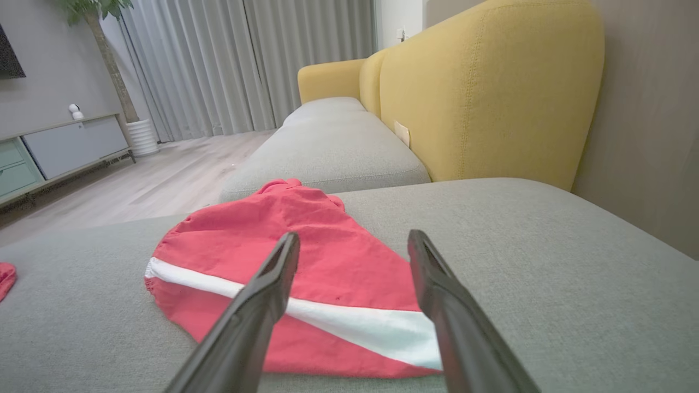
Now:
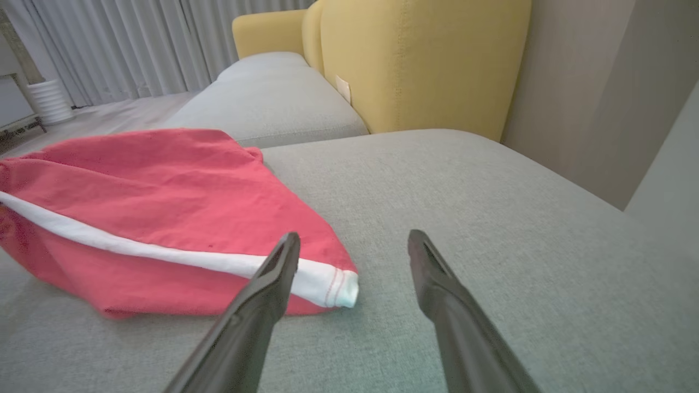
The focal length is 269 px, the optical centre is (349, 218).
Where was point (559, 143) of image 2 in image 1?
[642, 195]
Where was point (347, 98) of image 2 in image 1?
[406, 142]
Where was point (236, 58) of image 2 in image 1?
[299, 101]
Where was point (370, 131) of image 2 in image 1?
[432, 175]
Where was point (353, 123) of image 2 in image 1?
[415, 167]
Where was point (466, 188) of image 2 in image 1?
[552, 248]
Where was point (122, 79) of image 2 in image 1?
[201, 119]
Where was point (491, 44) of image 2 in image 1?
[563, 95]
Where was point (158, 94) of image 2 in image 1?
[229, 133]
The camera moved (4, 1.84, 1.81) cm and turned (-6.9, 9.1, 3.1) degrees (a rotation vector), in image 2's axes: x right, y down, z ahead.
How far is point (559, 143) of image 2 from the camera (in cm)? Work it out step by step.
In image 1: (642, 195)
Lens distortion: too large to triangulate
Estimated depth ≈ 54.5 cm
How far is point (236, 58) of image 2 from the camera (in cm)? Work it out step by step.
In image 1: (299, 101)
Lens distortion: small
Without the rotation = (299, 101) rotated by (6.9, -9.1, -3.1) degrees = (240, 58)
Shift in x = 240 - 236 = 4 px, too small to triangulate
Estimated depth ≈ 318.7 cm
